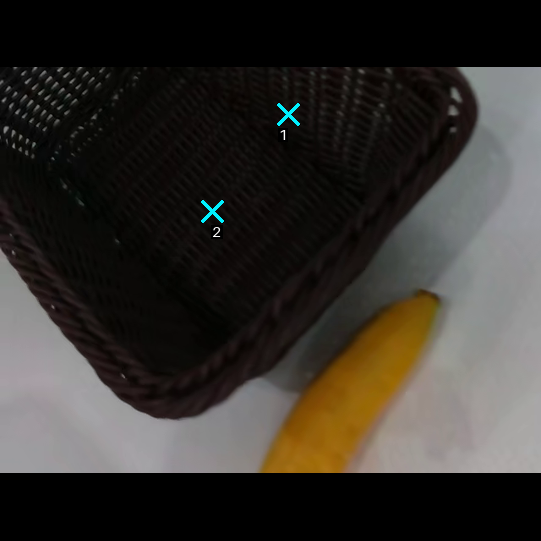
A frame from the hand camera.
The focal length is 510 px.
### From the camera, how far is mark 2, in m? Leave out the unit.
0.34

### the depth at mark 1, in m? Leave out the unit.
0.31

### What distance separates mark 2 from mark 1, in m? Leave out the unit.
0.08

